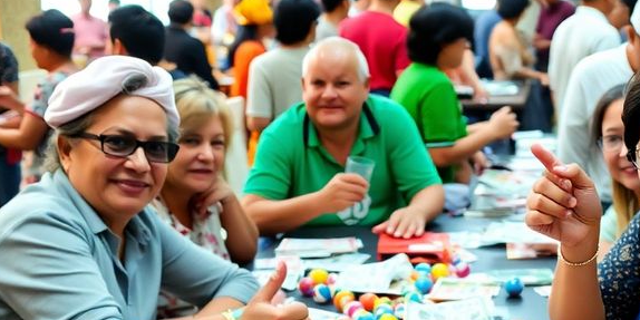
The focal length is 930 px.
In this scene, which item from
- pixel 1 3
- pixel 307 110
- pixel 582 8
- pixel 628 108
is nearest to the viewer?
pixel 628 108

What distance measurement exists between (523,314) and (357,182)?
41.3 inches

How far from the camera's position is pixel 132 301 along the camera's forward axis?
8.29 ft

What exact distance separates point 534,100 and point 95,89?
665cm

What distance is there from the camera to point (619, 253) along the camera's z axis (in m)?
2.27

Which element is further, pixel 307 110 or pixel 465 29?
pixel 465 29

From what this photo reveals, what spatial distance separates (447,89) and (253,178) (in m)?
1.33

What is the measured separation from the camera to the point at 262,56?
545cm

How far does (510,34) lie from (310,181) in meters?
5.21

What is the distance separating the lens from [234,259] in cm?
342

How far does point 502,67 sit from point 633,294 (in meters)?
6.62

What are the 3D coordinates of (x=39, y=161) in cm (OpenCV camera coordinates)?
(-150, 1, 517)

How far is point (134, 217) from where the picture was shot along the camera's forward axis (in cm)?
260

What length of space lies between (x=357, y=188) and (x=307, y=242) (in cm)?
28

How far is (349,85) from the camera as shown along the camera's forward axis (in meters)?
3.72

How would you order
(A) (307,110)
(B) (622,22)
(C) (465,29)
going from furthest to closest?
(B) (622,22)
(C) (465,29)
(A) (307,110)

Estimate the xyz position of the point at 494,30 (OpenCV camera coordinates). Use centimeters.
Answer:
(164, -122, 871)

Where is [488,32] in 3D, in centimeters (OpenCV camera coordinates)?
(171, -129, 938)

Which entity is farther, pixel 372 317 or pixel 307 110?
pixel 307 110

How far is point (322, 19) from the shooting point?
742cm

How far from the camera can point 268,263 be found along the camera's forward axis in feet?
11.0

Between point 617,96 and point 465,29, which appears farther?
point 465,29

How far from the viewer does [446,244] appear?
131 inches
